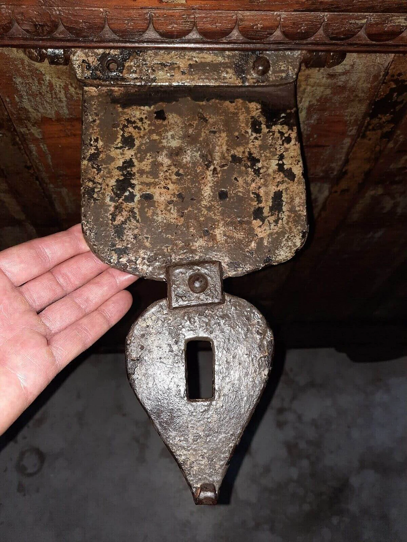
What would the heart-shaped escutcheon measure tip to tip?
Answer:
141 mm
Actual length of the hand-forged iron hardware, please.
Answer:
338 mm
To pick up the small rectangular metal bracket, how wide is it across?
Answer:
40 mm
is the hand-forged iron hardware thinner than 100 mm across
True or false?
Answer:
false
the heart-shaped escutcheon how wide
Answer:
98 mm
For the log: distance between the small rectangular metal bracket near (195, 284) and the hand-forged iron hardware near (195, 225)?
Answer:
46 mm
